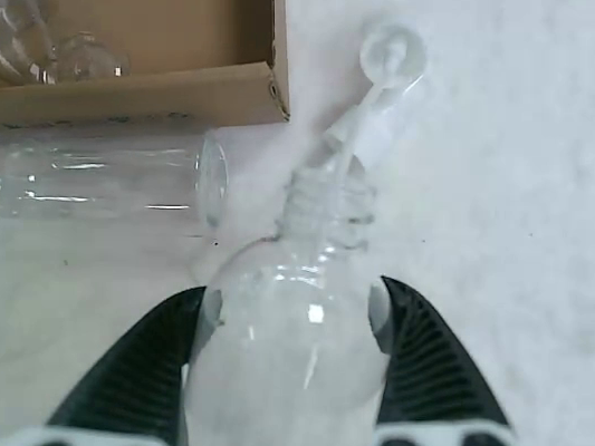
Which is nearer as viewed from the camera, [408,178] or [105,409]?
[105,409]

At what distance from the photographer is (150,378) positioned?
0.310 ft

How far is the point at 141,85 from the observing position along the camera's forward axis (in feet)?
0.531

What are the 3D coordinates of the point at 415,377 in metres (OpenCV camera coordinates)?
(0.022, 0.029, 0.096)

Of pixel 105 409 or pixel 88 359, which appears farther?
pixel 88 359

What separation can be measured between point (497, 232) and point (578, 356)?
0.054 meters

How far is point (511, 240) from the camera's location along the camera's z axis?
195 millimetres

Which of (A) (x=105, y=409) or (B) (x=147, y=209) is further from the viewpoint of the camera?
(B) (x=147, y=209)

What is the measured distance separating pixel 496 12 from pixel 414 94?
4.6 cm

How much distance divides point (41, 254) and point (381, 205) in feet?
0.475

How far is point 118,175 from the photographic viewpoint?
0.704ft

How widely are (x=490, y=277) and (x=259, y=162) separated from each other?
0.103 metres

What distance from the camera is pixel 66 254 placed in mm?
215

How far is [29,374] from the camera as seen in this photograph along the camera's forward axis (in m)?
0.214

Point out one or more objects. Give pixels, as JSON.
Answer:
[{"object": "clear bottle", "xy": [286, 390]}]

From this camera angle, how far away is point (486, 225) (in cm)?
19.7

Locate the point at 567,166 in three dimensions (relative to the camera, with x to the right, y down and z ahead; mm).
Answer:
(105, -22, 195)

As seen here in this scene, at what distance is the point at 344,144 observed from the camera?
7.51 inches
